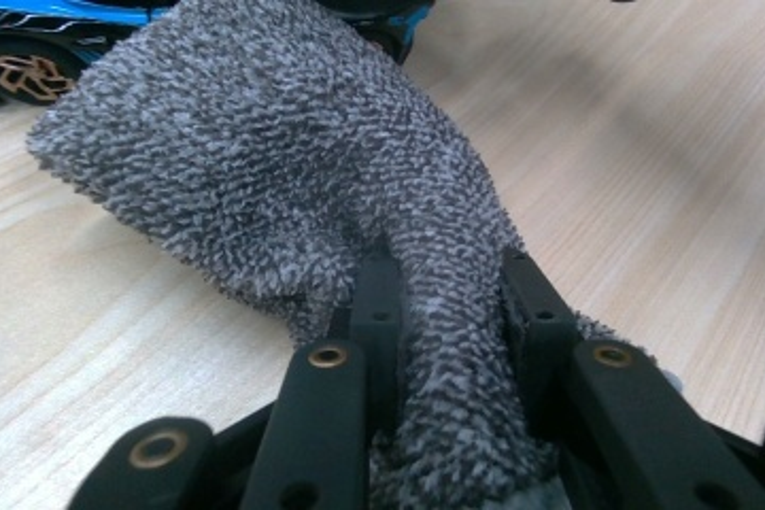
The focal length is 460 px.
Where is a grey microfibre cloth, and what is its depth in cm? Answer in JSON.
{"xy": [298, 181], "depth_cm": 9.0}
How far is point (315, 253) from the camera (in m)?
0.090
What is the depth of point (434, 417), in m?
0.072
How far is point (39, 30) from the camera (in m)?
0.111
